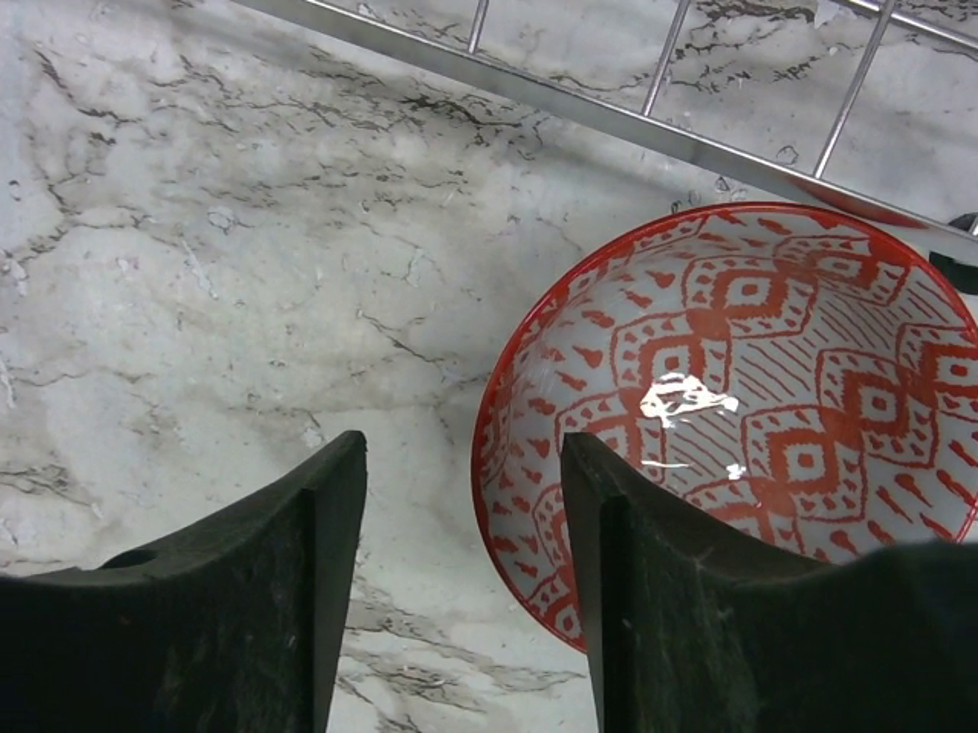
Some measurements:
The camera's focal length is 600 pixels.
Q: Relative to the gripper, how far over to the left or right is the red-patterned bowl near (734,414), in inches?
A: 3.1 inches right
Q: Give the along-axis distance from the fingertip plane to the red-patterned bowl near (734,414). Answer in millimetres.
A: 21 millimetres
